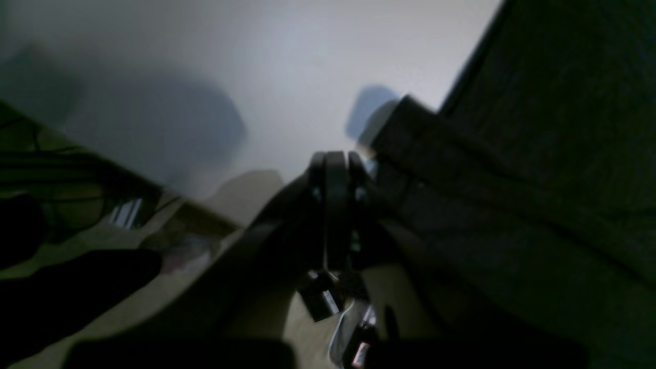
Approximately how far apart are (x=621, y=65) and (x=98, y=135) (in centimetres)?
33.8

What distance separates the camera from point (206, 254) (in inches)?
34.25

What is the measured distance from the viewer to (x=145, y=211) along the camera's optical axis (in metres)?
0.86

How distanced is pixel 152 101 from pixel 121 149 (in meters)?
0.03

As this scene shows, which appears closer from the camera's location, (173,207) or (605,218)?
(605,218)

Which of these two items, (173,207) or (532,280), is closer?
(532,280)

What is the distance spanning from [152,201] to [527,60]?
98.1 centimetres

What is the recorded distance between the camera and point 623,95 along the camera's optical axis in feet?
0.61

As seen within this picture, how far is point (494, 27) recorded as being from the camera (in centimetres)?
17.5

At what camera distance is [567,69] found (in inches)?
7.11

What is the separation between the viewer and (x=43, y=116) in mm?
161

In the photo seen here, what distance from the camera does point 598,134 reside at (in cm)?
18.5

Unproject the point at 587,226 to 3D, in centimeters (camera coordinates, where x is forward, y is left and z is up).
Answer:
(18.3, -16.9, -2.6)

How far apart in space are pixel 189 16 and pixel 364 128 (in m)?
0.12

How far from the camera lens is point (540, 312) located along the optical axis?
0.602 feet

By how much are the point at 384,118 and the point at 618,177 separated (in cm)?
16.9

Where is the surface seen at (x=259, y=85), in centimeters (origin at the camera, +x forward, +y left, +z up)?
(16.8, 4.5, 6.1)

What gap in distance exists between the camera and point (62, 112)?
162 millimetres

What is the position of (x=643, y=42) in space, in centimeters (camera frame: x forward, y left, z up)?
(18.3, -21.1, 9.8)

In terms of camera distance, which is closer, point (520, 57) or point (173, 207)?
point (520, 57)

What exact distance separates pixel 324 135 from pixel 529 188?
0.14 m
